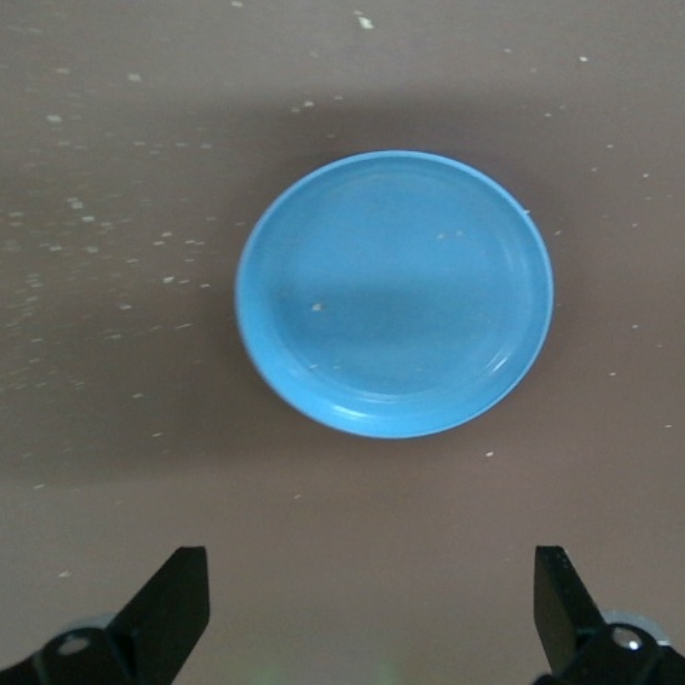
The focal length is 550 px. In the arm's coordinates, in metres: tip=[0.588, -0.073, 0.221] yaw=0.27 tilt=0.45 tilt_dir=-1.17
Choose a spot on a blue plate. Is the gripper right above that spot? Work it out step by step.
Blue plate: pixel (393, 293)
Spot straight below the gripper: (367, 269)
Gap right in the image ≈ 0.016 m
Gap up in the image ≈ -0.017 m
Image right, in the arm's axes = (cos(yaw), sin(yaw)) = (cos(0.27), sin(0.27)) = (0.964, 0.267)
Image up, in the arm's axes = (-sin(yaw), cos(yaw)) = (-0.267, 0.964)
Move = gap right × image right + gap up × image up = 0.016 × (0.964, 0.267) + (-0.017) × (-0.267, 0.964) = (0.020, -0.012) m
Target = tip + move = (0.588, -0.073) + (0.020, -0.012) = (0.608, -0.085) m
Distance to move = √(0.020² + (-0.012)²) = 0.023 m
Lined up (within 0.02 m)? 0.023 ≥ 0.02, so no
